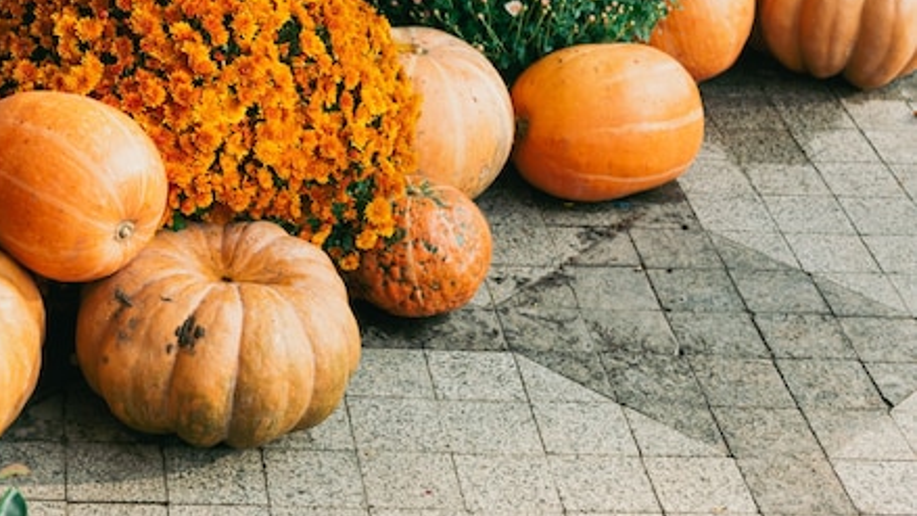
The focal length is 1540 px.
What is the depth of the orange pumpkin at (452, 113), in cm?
342.6
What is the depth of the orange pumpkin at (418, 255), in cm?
311.5
